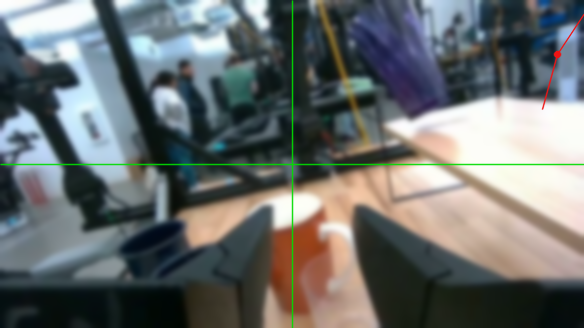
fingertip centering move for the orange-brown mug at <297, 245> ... Left by 0.6 cm, then down by 12.7 cm.
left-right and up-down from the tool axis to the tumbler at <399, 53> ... Right by 13.9 cm, then up by 5.8 cm.
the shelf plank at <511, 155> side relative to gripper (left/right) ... Right.
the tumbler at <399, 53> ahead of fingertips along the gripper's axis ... 34.9 cm.
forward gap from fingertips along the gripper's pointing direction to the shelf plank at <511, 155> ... 17.0 cm.
